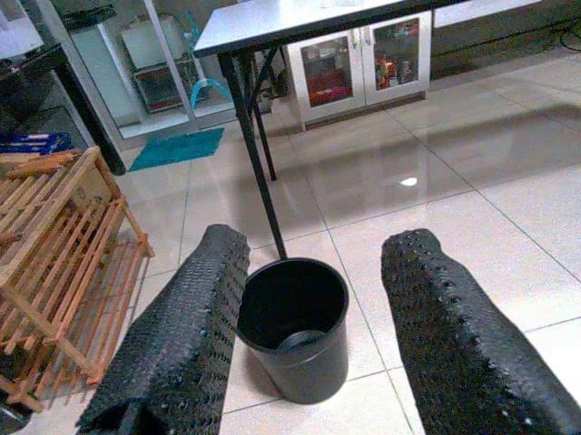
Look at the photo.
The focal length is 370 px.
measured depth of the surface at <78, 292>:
93 centimeters
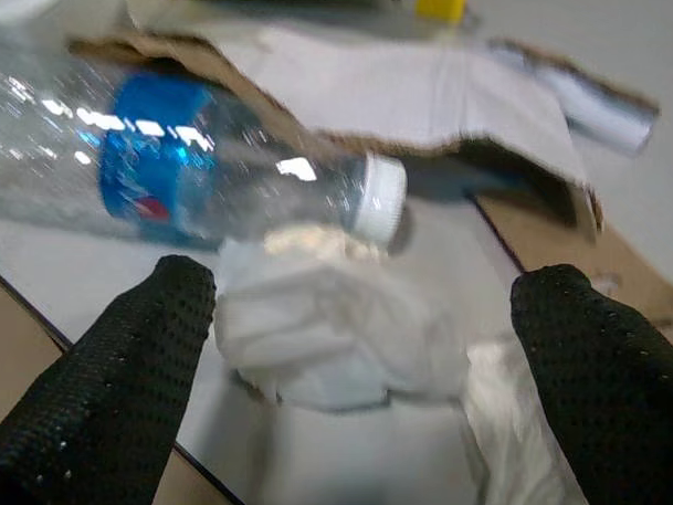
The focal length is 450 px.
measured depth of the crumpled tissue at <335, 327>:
12 centimeters
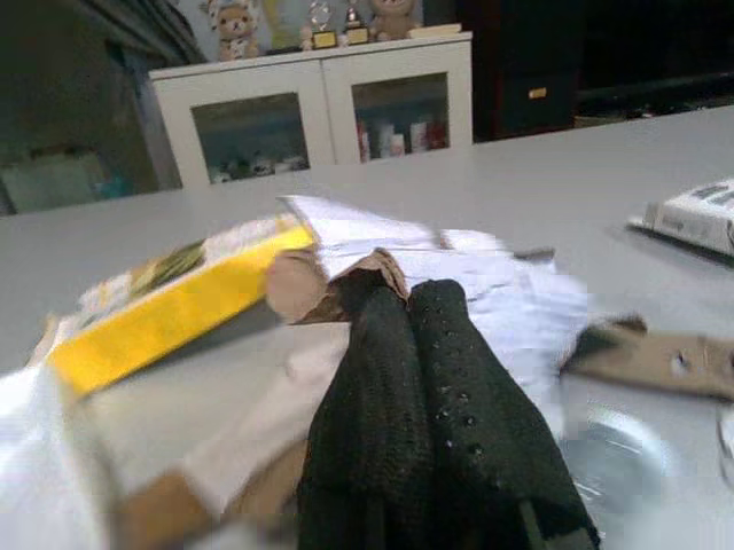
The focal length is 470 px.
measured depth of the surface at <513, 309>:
15 centimeters
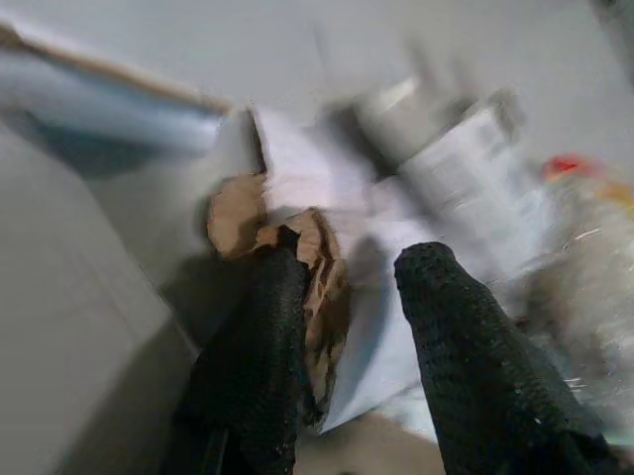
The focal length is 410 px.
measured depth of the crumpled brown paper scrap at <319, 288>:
10 centimeters
